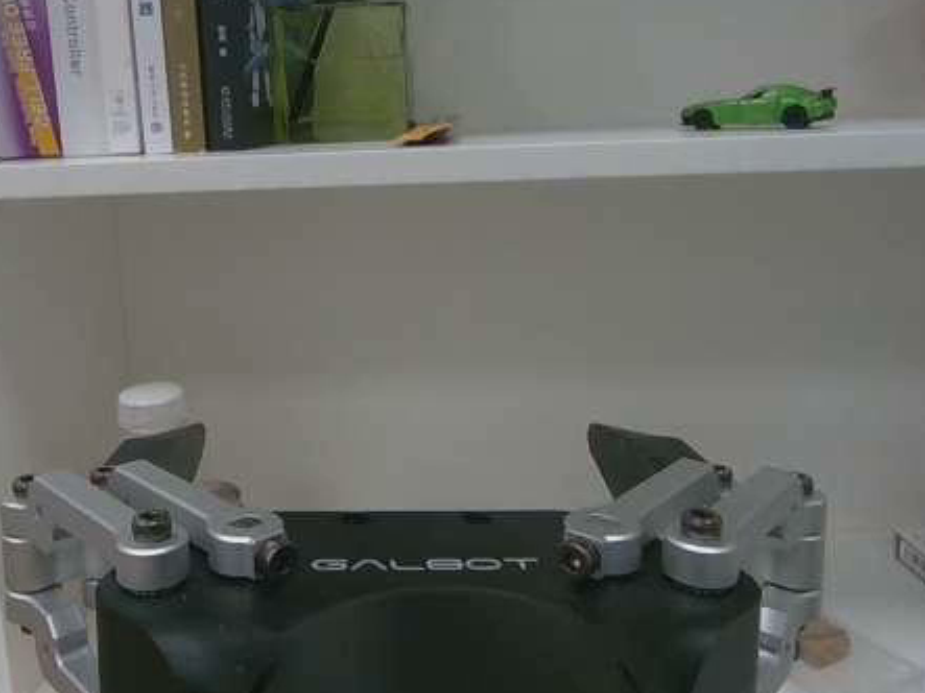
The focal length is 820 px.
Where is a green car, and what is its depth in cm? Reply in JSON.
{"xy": [786, 105], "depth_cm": 45.7}
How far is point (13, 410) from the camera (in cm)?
51.7
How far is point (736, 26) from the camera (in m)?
0.622
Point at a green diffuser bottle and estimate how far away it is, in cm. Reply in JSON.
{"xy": [341, 46], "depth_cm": 52.9}
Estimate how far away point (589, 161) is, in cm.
41.6
